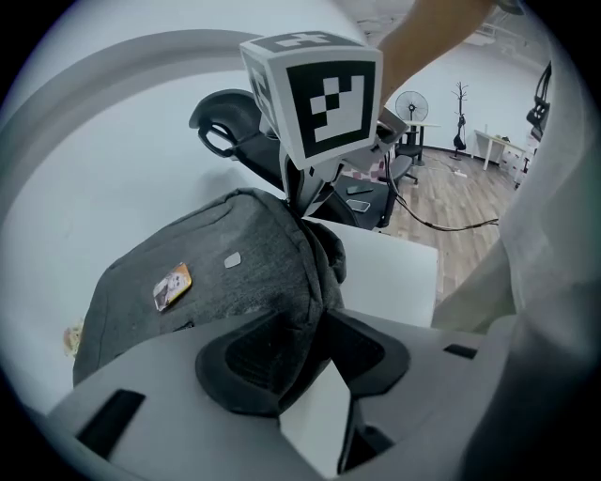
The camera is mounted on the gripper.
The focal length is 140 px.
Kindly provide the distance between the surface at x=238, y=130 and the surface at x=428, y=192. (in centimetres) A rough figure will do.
189 centimetres
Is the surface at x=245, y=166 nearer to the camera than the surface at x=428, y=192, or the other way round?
the surface at x=245, y=166
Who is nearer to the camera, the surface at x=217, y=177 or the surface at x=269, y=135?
the surface at x=269, y=135
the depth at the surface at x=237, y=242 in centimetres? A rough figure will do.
16 centimetres
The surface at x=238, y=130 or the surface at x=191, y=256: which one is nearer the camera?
the surface at x=191, y=256
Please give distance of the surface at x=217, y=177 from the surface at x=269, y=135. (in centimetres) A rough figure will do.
64 centimetres
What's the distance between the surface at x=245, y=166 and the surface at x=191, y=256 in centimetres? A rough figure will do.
71 centimetres
